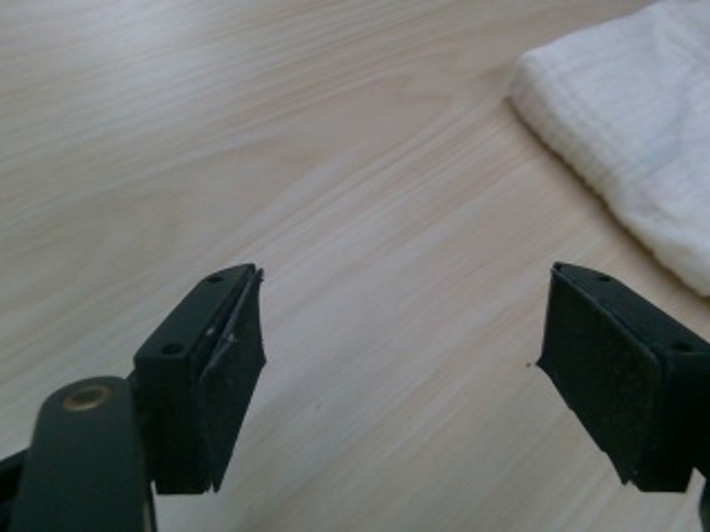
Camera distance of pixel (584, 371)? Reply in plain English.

In this image, the depth of pixel (584, 371) is roughly 84 mm.

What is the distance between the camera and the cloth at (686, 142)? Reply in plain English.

Along the camera's viewing axis, the cloth at (686, 142) is 214 mm out.

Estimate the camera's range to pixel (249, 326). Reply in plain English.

From the lens, pixel (249, 326) is about 93 mm away.

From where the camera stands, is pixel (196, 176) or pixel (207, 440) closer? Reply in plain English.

The nearer to the camera, of pixel (196, 176) and pixel (207, 440), is pixel (207, 440).

